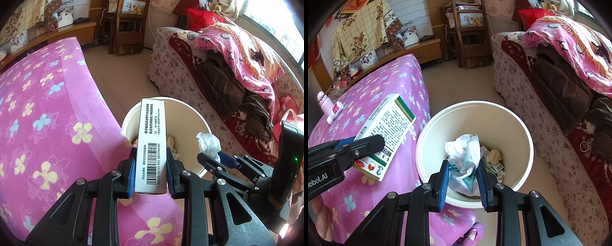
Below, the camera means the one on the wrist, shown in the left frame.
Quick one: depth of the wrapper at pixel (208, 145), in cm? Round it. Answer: 17 cm
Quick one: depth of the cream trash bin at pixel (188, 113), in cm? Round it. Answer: 37 cm
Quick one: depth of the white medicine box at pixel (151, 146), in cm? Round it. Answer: 10 cm
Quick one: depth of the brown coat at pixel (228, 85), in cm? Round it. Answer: 41 cm
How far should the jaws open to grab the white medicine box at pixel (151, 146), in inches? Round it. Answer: 1 in
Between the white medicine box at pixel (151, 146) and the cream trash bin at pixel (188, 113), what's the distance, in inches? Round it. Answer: 12 in
